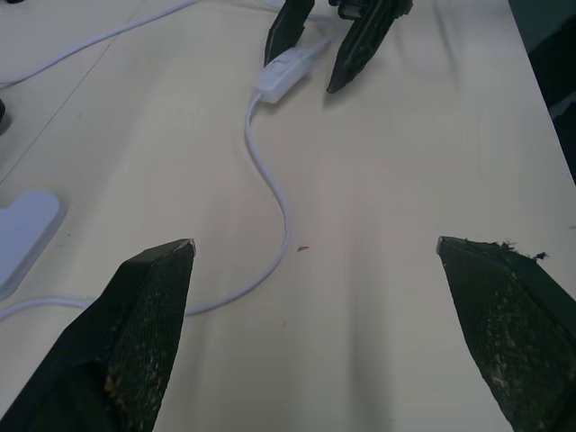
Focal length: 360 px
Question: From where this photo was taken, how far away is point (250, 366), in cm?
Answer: 17.6 cm.

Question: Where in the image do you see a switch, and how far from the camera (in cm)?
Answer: (283, 69), 27.1 cm

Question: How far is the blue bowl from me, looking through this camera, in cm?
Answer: Blue bowl not found.

